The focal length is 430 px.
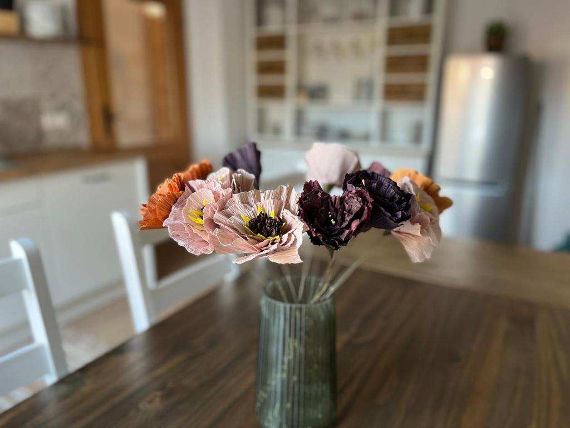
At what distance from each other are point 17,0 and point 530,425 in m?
3.14

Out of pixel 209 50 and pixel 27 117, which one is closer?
pixel 27 117

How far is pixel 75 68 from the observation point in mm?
2965

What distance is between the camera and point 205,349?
3.05 feet

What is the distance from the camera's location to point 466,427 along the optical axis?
73 centimetres

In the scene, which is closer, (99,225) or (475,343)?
(475,343)

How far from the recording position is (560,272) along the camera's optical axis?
1337 mm

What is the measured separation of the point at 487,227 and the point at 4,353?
10.2ft

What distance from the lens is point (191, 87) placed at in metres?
3.85

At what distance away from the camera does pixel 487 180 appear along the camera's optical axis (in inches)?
120

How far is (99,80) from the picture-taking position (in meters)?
3.06

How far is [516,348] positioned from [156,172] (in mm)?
3130

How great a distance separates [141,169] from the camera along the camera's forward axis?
2809mm

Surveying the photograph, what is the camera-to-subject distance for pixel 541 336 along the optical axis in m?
1.01

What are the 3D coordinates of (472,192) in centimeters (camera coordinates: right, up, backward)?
(134, 15, -311)

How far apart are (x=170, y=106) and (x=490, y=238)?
2789 mm

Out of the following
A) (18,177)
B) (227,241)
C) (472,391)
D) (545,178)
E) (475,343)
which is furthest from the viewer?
(545,178)

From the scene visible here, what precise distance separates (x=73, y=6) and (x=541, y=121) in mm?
3407

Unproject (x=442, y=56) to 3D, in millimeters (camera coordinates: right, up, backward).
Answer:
(1251, 1247, -3439)

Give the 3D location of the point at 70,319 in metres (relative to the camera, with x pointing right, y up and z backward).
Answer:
(-1.22, -0.60, -2.48)

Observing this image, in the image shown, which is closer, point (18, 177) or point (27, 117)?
point (18, 177)

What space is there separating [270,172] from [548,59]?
7.77 feet

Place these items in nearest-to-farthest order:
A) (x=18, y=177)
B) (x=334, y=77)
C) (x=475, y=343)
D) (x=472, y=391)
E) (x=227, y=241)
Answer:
(x=227, y=241)
(x=472, y=391)
(x=475, y=343)
(x=18, y=177)
(x=334, y=77)
